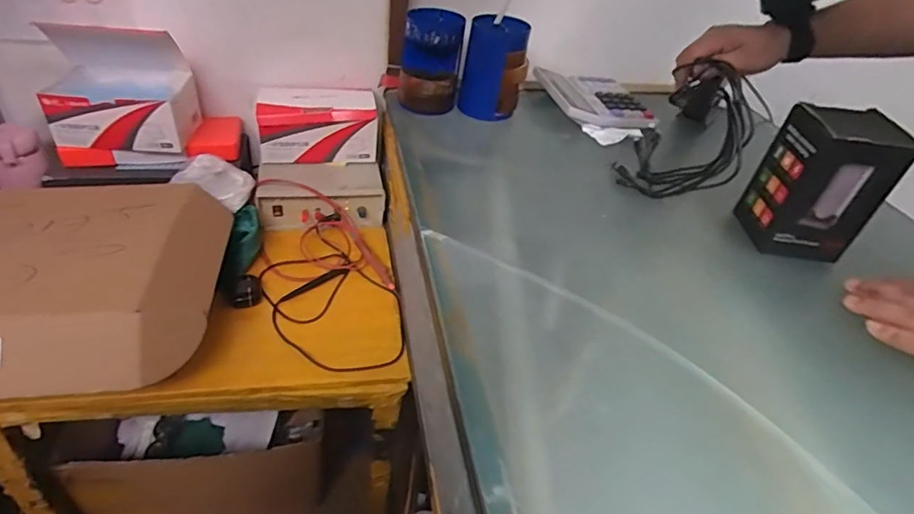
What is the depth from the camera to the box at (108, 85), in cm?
77.6
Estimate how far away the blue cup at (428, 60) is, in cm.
78.0
